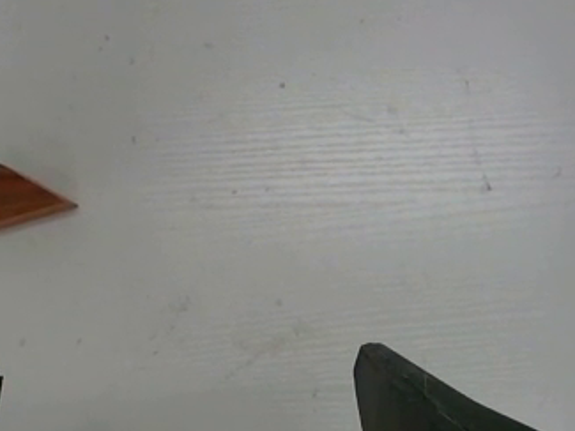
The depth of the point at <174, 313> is 37.8 cm.
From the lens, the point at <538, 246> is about 39.2 cm away.
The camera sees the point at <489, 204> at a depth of 39.3 cm.
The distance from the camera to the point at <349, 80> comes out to 39.4 cm.
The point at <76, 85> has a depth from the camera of 38.6 cm.
